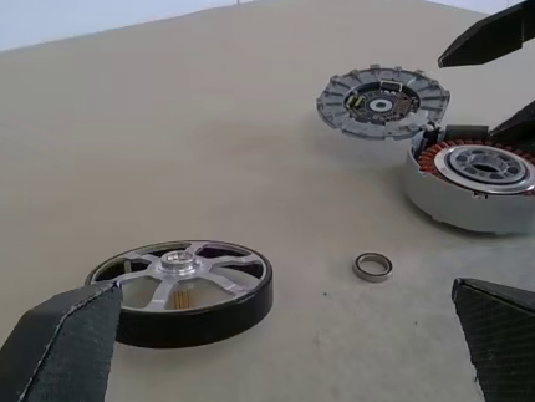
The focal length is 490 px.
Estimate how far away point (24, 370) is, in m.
0.065
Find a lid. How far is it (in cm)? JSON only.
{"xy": [377, 103], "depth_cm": 33.6}
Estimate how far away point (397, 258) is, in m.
0.255
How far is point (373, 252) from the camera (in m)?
0.259
